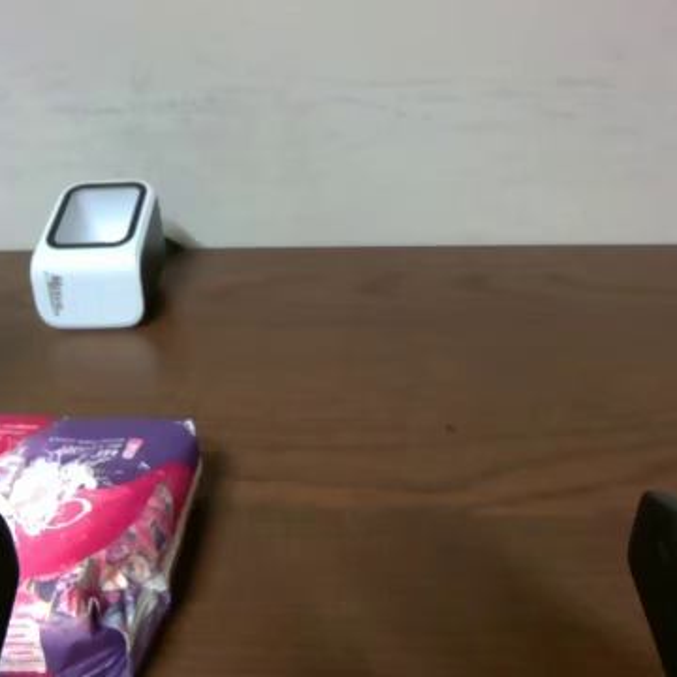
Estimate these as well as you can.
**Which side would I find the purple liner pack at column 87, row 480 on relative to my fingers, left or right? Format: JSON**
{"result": "left"}

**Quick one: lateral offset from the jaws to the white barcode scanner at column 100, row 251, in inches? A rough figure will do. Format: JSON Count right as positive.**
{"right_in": -6}

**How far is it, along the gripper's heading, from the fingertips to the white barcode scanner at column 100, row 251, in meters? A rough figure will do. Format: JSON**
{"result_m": 0.38}

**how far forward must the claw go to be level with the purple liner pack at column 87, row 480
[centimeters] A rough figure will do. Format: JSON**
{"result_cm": 14}

